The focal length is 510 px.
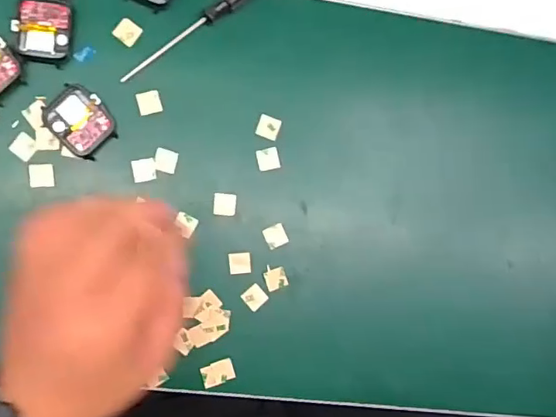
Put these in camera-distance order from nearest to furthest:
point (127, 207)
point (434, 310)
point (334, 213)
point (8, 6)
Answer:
1. point (127, 207)
2. point (8, 6)
3. point (334, 213)
4. point (434, 310)

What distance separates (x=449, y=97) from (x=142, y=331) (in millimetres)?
307

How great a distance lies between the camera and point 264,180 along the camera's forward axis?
383 mm

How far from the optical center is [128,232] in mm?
257

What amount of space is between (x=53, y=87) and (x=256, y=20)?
151 mm

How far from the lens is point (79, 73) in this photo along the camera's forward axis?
345 millimetres

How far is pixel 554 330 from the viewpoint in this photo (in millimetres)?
480

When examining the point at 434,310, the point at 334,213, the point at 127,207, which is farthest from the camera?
the point at 434,310

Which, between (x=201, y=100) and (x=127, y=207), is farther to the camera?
(x=201, y=100)

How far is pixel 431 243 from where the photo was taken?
442 mm

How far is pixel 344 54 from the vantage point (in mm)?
403

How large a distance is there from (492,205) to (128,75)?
309 mm

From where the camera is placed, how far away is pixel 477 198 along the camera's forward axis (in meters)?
0.45

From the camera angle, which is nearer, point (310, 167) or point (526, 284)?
point (310, 167)

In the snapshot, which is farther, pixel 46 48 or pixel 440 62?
pixel 440 62

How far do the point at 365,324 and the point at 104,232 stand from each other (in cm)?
23.5

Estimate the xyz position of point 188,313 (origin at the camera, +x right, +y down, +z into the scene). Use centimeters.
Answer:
(-6.5, 7.6, 36.2)

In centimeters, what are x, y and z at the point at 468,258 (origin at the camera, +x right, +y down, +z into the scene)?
(15.7, 4.3, 45.9)

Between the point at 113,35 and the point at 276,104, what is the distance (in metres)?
0.13

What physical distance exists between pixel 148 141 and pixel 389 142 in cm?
18.6

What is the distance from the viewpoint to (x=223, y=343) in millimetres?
371

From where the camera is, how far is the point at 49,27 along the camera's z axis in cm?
33.8

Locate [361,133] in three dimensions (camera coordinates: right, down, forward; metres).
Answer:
(0.061, -0.057, 0.413)
